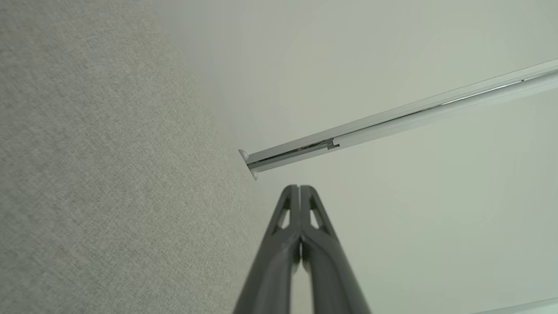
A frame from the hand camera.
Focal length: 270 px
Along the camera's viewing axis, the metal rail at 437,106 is 0.696 metres out.
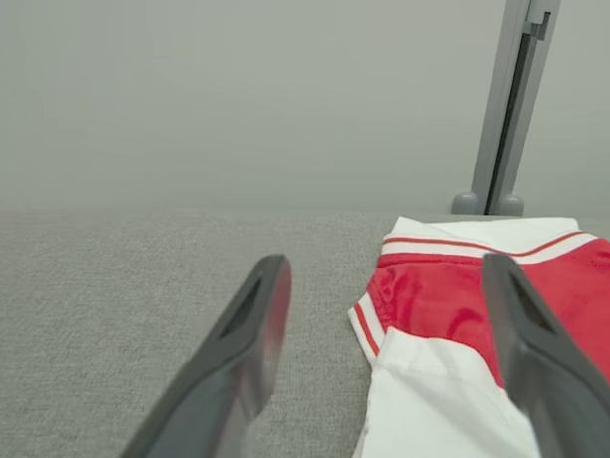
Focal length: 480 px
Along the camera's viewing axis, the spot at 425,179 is 0.730 metres out.
